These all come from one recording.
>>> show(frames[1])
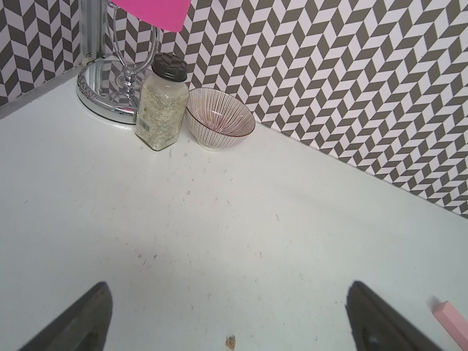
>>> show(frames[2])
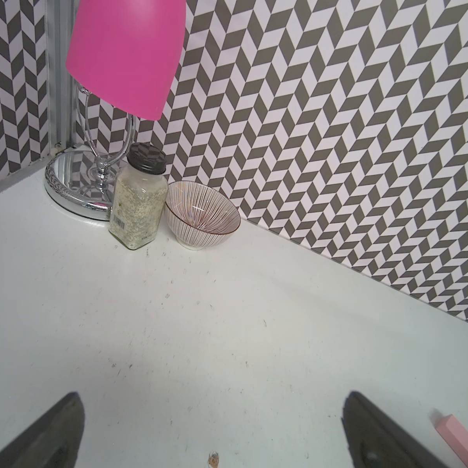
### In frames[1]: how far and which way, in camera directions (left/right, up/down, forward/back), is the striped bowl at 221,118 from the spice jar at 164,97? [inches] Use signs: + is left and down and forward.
[-2.7, 0.1, 4.9]

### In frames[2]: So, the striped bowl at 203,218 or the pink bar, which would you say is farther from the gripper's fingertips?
pink bar

